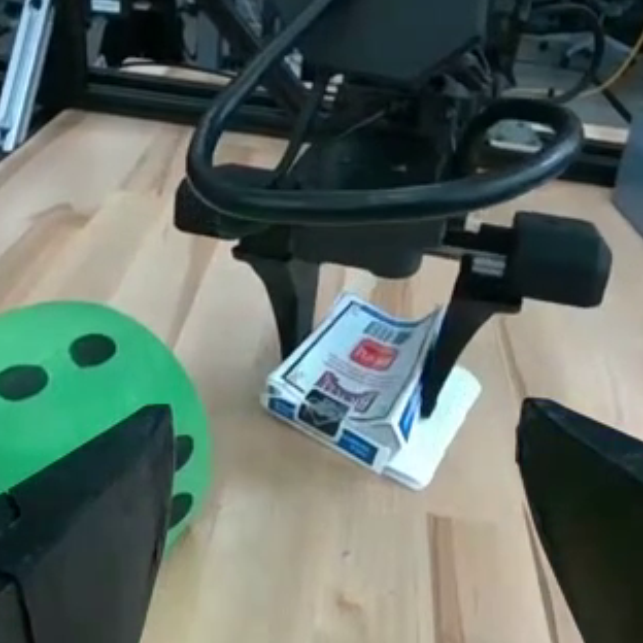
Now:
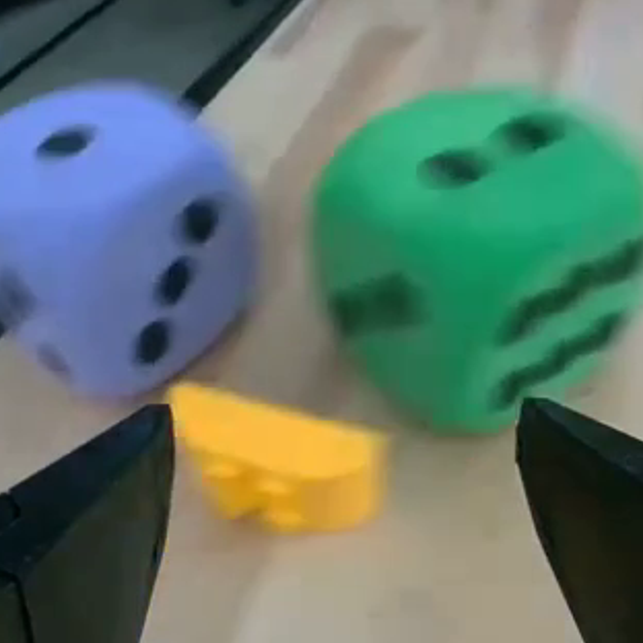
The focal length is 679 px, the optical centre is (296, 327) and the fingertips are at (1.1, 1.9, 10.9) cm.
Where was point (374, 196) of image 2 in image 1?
out of view
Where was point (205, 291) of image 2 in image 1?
out of view
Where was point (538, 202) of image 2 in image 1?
[80, 417]
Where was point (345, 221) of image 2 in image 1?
out of view
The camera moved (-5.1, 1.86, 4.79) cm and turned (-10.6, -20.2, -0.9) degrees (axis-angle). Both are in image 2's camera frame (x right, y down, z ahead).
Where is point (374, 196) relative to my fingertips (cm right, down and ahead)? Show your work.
Same point in image 1: out of view, so can't triangulate
Depth ≈ 18.3 cm
Right of the camera = (x - centre x) · depth / focal length = (374 - 296) · 18.3 / 679 = 2.1 cm
Down from the camera = (y - centre y) · depth / focal length = (196 - 327) · 18.3 / 679 = -3.5 cm
From the fingertips = (right, down, depth) - fingertips = (2.1, -3.5, 18.3) - (1.1, 1.9, 10.9) = (1.0, -5.4, 7.4) cm
Is that point where the fingertips would close? no
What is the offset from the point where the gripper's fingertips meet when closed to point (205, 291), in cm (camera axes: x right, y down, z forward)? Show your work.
Same point in image 1: out of view, so can't triangulate
Depth ≈ 23.2 cm
Right of the camera = (x - centre x) · depth / focal length = (205 - 296) · 23.2 / 679 = -3.1 cm
Down from the camera = (y - centre y) · depth / focal length = (291 - 327) · 23.2 / 679 = -1.2 cm
From the fingertips = (right, down, depth) - fingertips = (-3.1, -1.2, 23.2) - (1.1, 1.9, 10.9) = (-4.2, -3.1, 12.3) cm
Is that point where the fingertips would close? no
